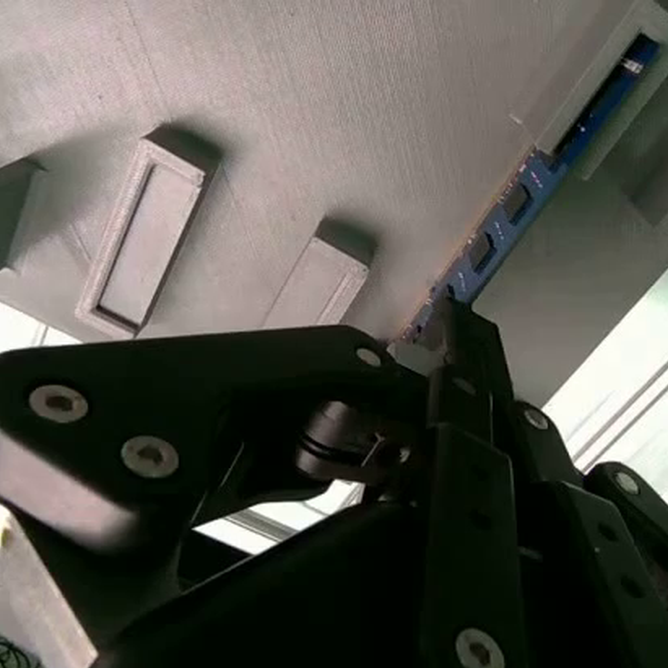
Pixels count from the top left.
Input: length the grey holder block near (x=173, y=169) please
A: 12.1 centimetres
B: 5.9 centimetres
Output: B: 5.9 centimetres
Input: How far away does the grey holder block near (x=173, y=169) sit from the point where this was shot?
A: 22.5 centimetres
B: 15.8 centimetres
Output: B: 15.8 centimetres
